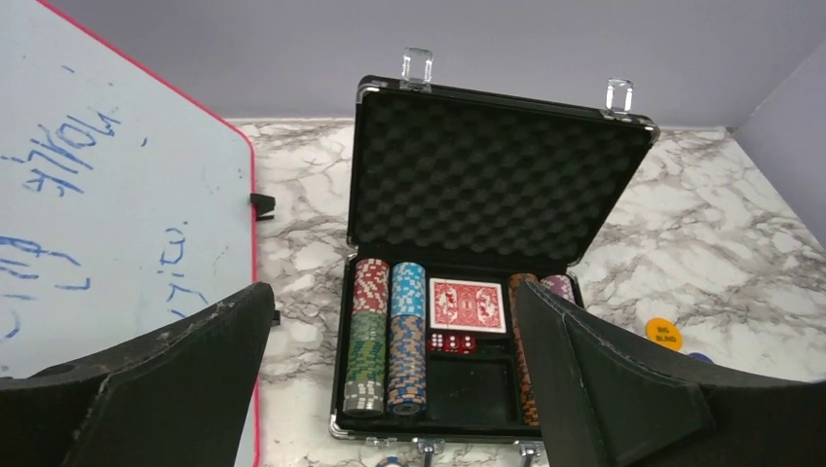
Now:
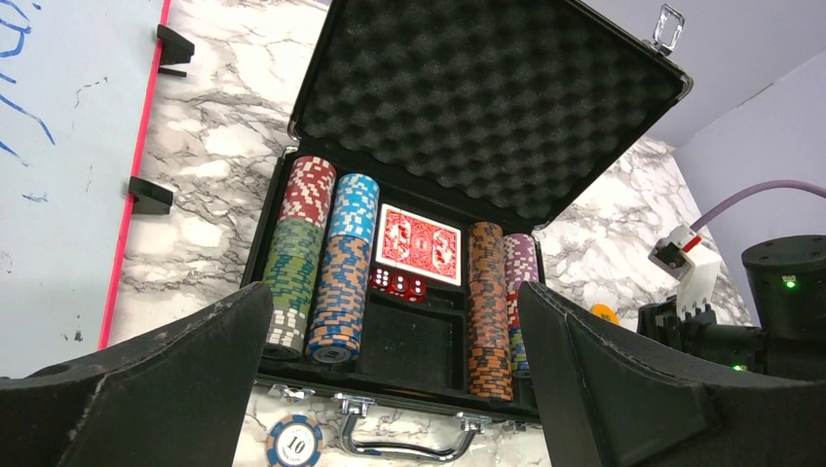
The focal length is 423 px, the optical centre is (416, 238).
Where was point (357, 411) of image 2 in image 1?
[431, 449]
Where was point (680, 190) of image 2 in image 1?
[746, 173]
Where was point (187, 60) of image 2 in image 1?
[272, 209]
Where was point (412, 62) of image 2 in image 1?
[422, 176]
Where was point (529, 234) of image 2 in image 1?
[563, 274]
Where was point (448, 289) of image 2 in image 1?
[496, 337]
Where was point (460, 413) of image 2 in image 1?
[516, 441]
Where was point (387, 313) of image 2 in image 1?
[447, 367]
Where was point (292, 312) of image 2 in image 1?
[370, 383]
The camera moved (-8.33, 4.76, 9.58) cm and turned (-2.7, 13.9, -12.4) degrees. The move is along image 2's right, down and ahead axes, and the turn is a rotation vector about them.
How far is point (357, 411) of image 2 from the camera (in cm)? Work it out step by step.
Match in image 1: (431, 449)
Lens distortion: small
With the camera's turn undone = (431, 449) rotated by (2.7, -13.9, 12.4) degrees = (284, 418)
Disparity in x = 284 - 357 = -73 px
Pixels from centre = 284 - 416 = -132 px
Depth = (focal length × move right - pixels from centre × move ahead) / disparity = (423 × (-8.33) - (-132) × 9.58) / (-73) = (-3523.59 - (-1264.56)) / (-73) = -2259.03 / (-73) = 30.9 cm
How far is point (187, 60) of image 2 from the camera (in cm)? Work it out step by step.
Match in image 1: (272, 209)
Lens distortion: small
With the camera's turn undone = (272, 209) rotated by (2.7, -13.9, 12.4) degrees = (158, 138)
Disparity in y = 138 - 60 = 78 px
Pixels from centre = 138 - 238 = -100 px
Depth = (focal length × move down - pixels from centre × move ahead) / disparity = (423 × 4.76 - (-100) × 9.58) / 78 = (2013.48 - (-958)) / 78 = 2971.48 / 78 = 38.1 cm
